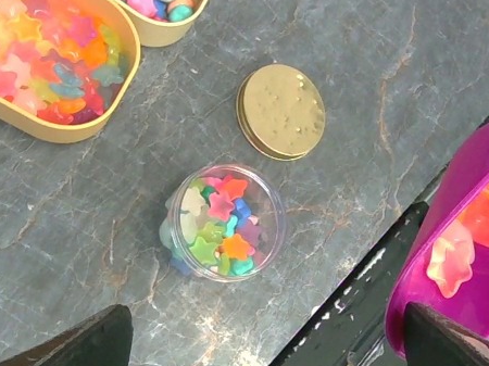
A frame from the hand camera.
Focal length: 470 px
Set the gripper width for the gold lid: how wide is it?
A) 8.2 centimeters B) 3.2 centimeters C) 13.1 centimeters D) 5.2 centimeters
A) 8.2 centimeters
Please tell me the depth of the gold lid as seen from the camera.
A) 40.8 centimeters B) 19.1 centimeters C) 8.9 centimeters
A) 40.8 centimeters
